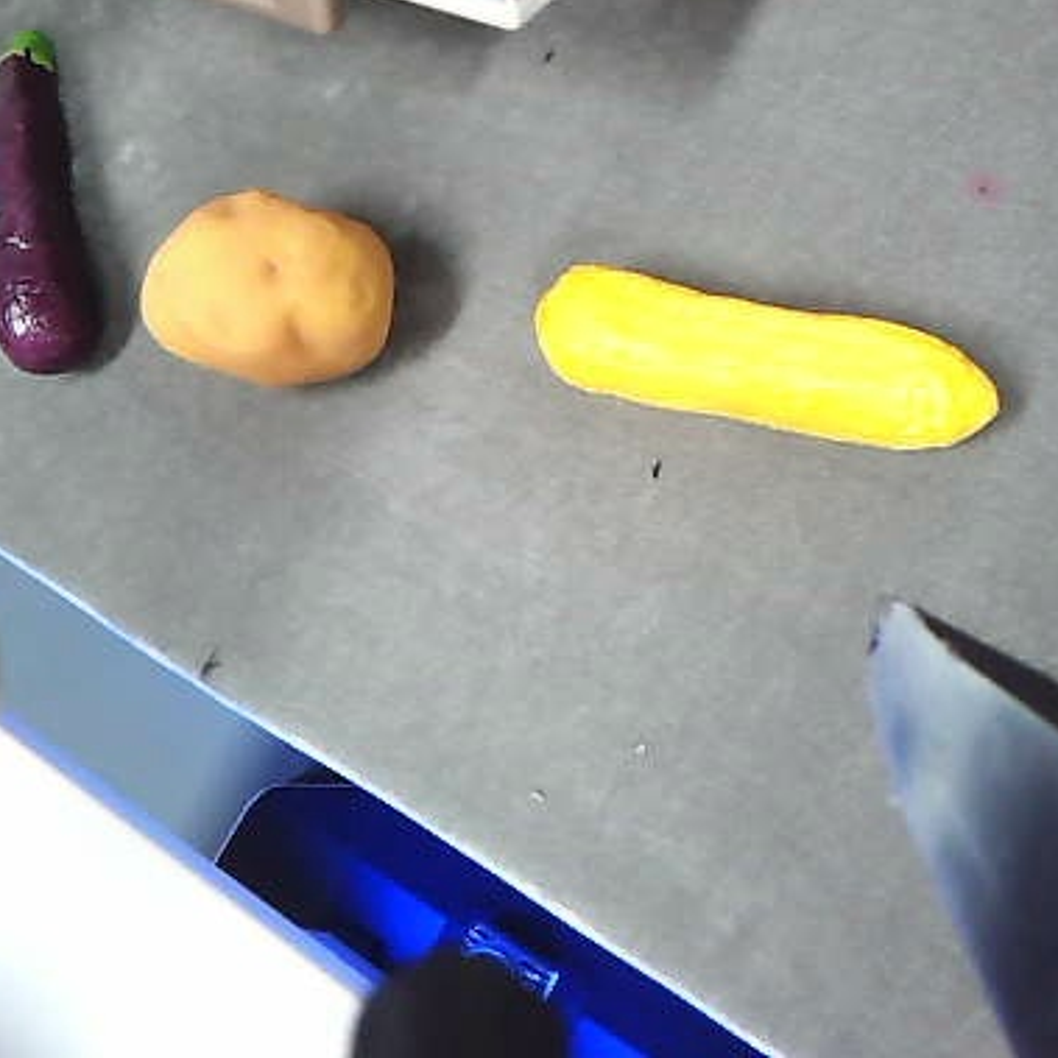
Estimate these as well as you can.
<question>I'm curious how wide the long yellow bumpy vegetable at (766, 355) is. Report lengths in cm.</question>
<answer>3.4 centimeters or so.</answer>
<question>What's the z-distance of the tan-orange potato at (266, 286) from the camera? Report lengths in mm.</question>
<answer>Roughly 401 millimeters from the viewpoint.</answer>
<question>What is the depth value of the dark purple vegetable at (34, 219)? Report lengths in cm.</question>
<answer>Maybe 47.3 centimeters.</answer>
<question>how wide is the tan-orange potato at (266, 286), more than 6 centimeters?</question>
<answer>yes</answer>
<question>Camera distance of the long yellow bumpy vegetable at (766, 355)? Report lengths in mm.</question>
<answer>Estimated at 357 millimeters.</answer>
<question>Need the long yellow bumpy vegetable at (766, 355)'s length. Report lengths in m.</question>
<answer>around 0.136 meters</answer>
